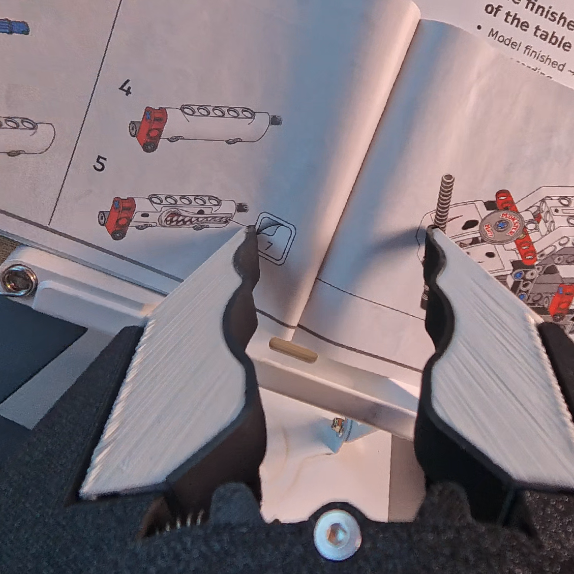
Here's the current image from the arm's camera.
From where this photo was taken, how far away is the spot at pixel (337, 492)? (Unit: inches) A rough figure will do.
11 inches
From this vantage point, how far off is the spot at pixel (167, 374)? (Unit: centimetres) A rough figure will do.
8 centimetres
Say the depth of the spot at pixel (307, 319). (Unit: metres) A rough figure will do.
0.16 metres
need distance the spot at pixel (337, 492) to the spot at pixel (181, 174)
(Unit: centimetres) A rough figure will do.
24 centimetres
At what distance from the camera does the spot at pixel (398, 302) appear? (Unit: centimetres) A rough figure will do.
15 centimetres
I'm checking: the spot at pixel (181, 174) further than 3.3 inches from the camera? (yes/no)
yes
